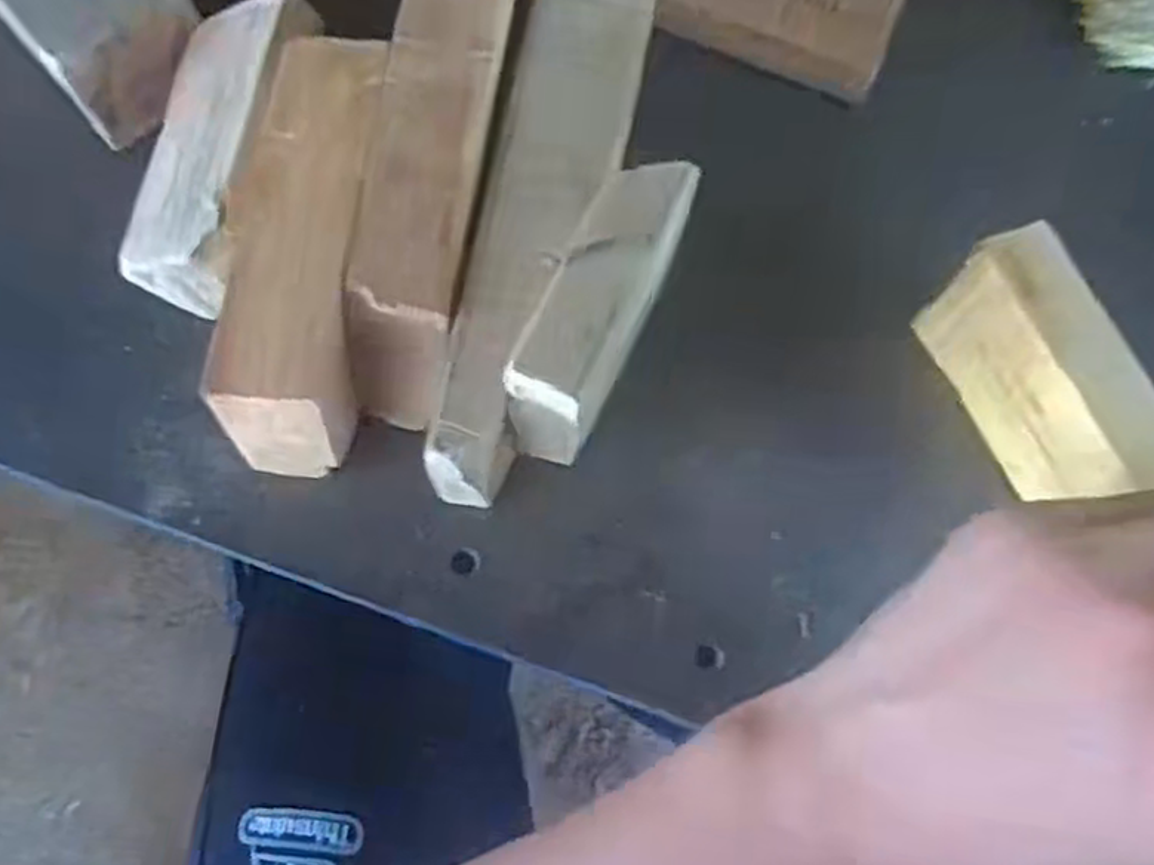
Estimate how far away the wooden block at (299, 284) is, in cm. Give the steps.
Endpoints: (308, 36), (274, 474)
Physical span ≈ 11.1 cm
Apparent span = √((308 - 274)² + (474 - 36)²) = 439 px
Focal length ≈ 1020 px
Depth = focal length × physical span / apparent span = 1020 × 11.1 / 439 = 25.8 cm
